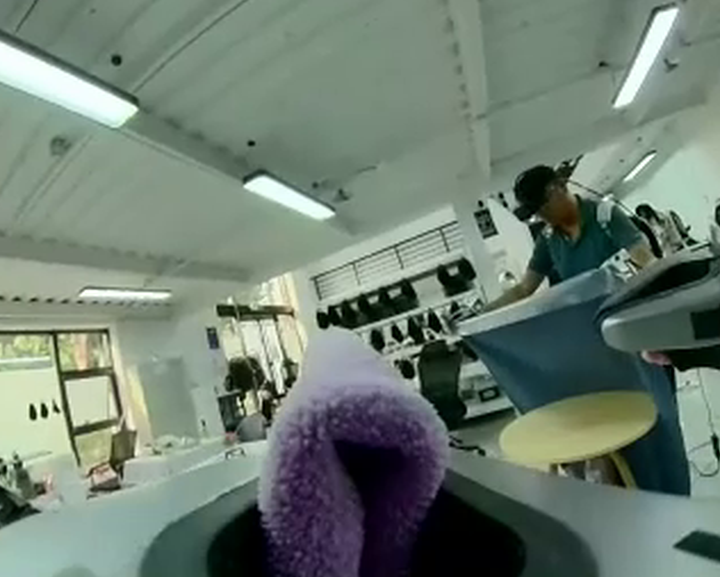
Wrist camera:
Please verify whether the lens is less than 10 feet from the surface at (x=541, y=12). Yes
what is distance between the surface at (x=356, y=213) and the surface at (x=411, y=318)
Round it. Roughly 5 feet
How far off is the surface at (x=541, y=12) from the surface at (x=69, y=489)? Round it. Roughly 21 feet
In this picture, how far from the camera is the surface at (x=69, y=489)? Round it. Roughly 10 feet
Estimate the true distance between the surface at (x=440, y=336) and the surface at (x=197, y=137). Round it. Roughly 10 feet
